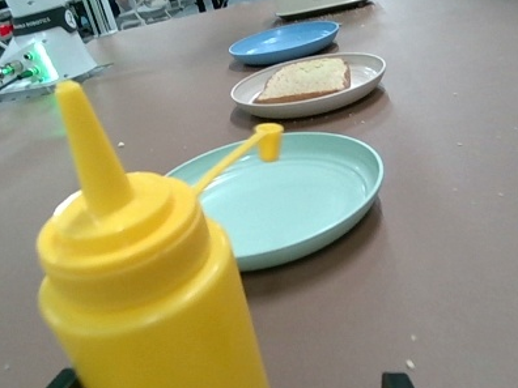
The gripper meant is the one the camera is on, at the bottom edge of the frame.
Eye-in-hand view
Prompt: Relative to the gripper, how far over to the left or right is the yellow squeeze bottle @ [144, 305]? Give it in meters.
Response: 0.016 meters to the left

